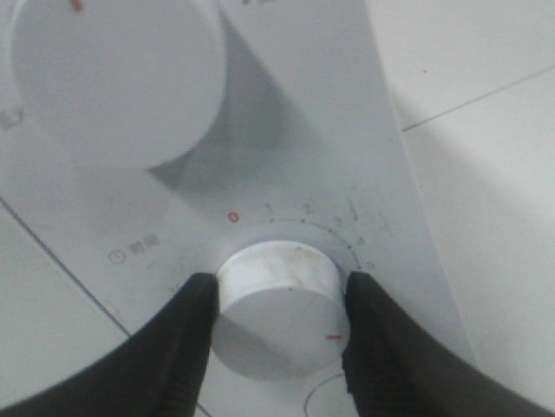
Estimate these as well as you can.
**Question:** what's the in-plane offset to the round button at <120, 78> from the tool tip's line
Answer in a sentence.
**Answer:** It needs 2.8 cm left and 6.4 cm up.

